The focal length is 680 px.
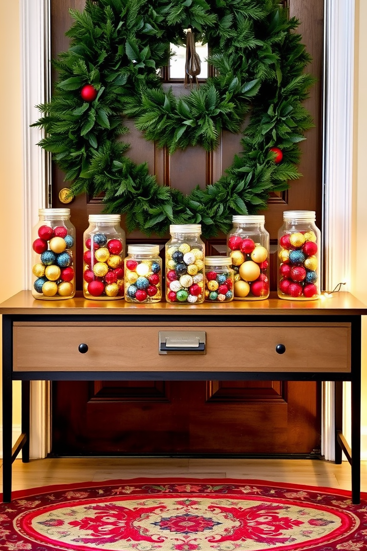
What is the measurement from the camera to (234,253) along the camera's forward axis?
259cm

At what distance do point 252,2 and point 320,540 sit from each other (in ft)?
6.63

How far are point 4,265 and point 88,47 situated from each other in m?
0.99

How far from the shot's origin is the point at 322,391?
3008 millimetres

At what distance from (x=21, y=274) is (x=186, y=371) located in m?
0.93

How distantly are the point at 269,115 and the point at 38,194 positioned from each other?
103 cm

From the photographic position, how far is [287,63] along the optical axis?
2806mm

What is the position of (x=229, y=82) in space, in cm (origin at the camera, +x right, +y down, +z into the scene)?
(19, -79, 275)

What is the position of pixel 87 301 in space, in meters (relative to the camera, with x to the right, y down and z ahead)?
(-0.36, 0.10, 2.57)

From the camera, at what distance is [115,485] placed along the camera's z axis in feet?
8.81

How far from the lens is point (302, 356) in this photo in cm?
246

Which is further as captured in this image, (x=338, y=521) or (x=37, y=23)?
(x=37, y=23)

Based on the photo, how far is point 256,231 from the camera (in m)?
2.66

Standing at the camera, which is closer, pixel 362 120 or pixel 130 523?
pixel 130 523

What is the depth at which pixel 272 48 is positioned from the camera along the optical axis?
9.17ft

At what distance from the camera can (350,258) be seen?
2910 millimetres

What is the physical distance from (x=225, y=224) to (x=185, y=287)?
470 mm

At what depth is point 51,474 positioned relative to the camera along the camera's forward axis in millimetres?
2828

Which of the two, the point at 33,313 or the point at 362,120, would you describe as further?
the point at 362,120

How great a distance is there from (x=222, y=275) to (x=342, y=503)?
95cm

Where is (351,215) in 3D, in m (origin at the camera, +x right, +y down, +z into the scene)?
(0.71, -0.26, 2.89)
